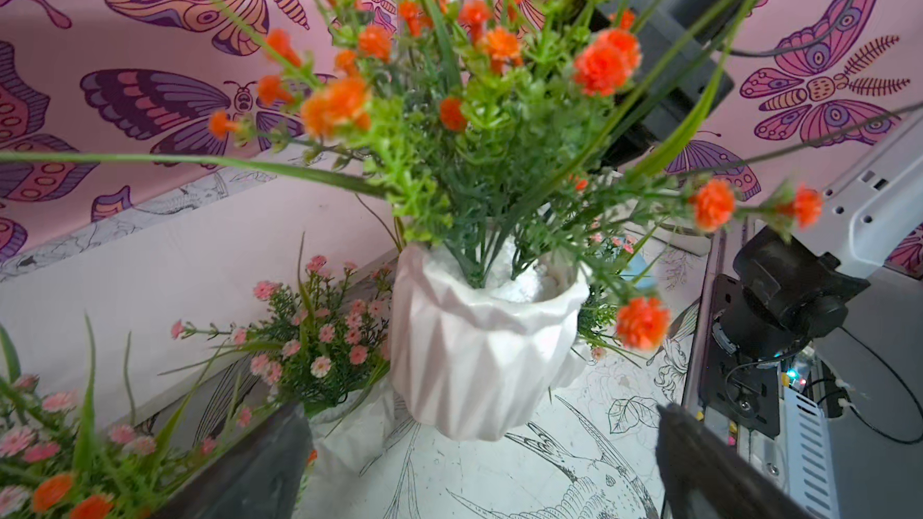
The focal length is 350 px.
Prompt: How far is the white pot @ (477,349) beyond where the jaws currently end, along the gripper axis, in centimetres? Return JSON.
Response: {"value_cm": 3.9}

